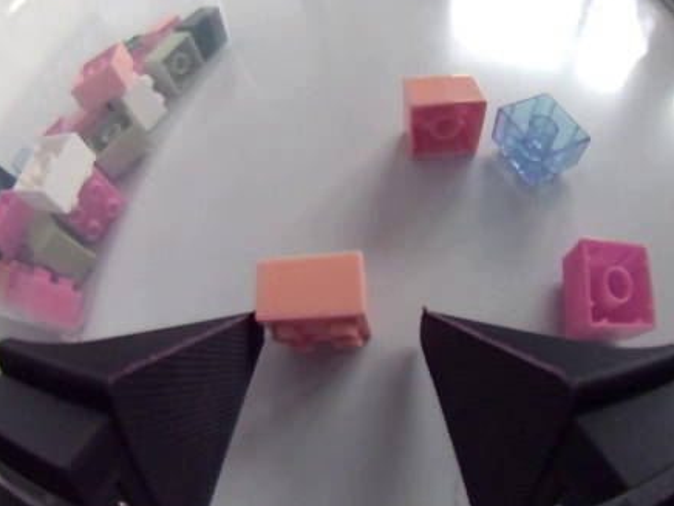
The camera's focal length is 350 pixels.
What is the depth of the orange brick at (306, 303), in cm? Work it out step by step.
Actual size ≈ 3.0 cm
Endpoints: (256, 307), (366, 299)
Apparent size = √((366 − 256)² + (307 − 299)²) = 110 px
Distance from the camera = focal length × actual size ÷ apparent size = 350 × 3.0 ÷ 110 = 9.5 cm
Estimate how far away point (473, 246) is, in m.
0.129
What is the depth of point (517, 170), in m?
0.139
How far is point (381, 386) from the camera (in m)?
0.109
